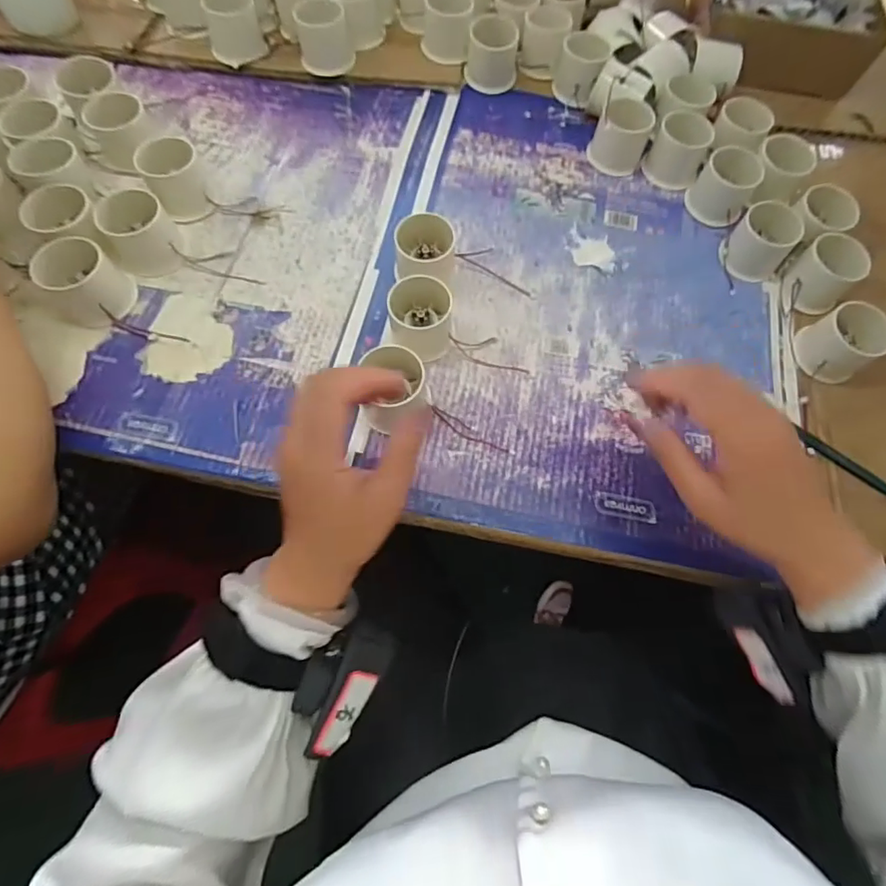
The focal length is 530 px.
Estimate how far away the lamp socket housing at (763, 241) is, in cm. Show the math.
Endpoints: (788, 205), (735, 278)
Actual size ≈ 8.3 cm
Size in the image = sqrt((788 - 735)^2 + (278 - 205)^2) = 90 px
Depth = focal length * actual size / size in the image = 530 * 8.3 / 90 = 48.9 cm
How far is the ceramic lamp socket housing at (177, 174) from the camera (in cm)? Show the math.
Endpoints: (157, 137), (188, 223)
Actual size ≈ 8.3 cm
Size in the image = sqrt((188 - 157)^2 + (223 - 137)^2) = 91 px
Depth = focal length * actual size / size in the image = 530 * 8.3 / 91 = 48.3 cm
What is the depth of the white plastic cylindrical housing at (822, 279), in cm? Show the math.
Endpoints: (791, 306), (860, 242)
Actual size ≈ 8.6 cm
Size in the image = sqrt((860 - 791)^2 + (306 - 242)^2) = 94 px
Depth = focal length * actual size / size in the image = 530 * 8.6 / 94 = 48.5 cm
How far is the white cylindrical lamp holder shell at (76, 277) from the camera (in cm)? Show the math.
Endpoints: (43, 244), (123, 318)
Actual size ≈ 8.8 cm
Size in the image = sqrt((123 - 43)^2 + (318 - 244)^2) = 109 px
Depth = focal length * actual size / size in the image = 530 * 8.8 / 109 = 42.8 cm
